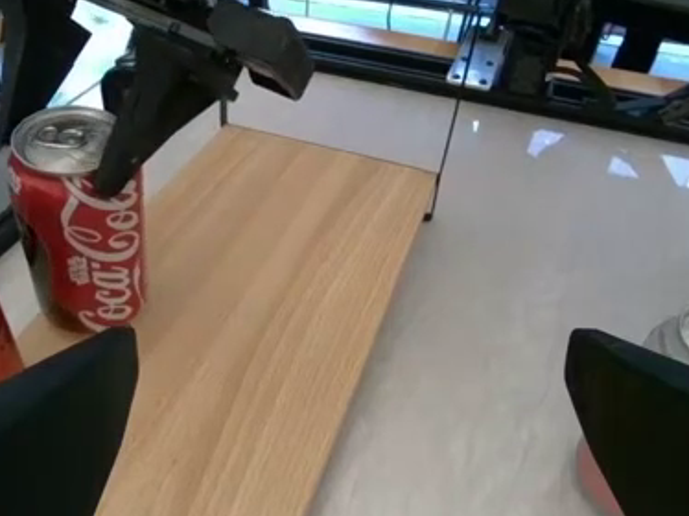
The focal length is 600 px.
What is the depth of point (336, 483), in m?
0.339
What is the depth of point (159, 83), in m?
0.257
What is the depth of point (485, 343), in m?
0.420
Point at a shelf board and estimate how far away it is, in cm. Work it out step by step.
Pixel: (290, 340)
Endpoints: (140, 317), (352, 397)
Size in pixels = √((352 - 140)² + (397 - 317)²) = 227 px
Actual size ≈ 13.8 cm
Depth = focal length × actual size / size in pixels = 600 × 13.8 / 227 = 36.5 cm
